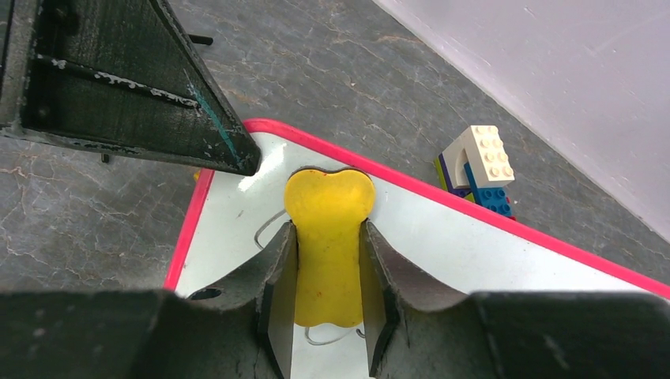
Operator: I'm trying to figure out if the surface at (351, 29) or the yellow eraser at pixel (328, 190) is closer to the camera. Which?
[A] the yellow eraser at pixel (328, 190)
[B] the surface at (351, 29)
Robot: A
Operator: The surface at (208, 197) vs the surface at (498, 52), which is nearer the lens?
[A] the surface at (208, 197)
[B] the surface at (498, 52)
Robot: A
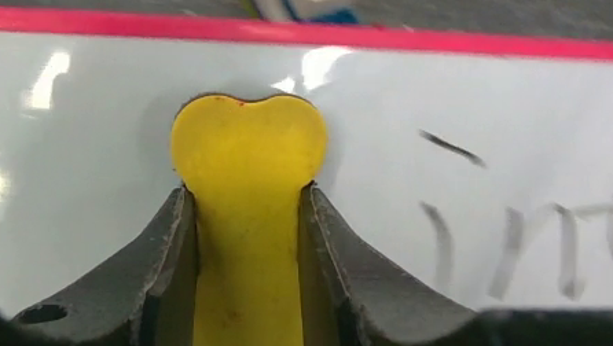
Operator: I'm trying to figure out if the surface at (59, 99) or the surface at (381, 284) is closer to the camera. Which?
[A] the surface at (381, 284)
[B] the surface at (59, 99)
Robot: A
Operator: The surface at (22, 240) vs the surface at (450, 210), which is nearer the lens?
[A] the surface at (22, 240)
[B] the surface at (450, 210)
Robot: A
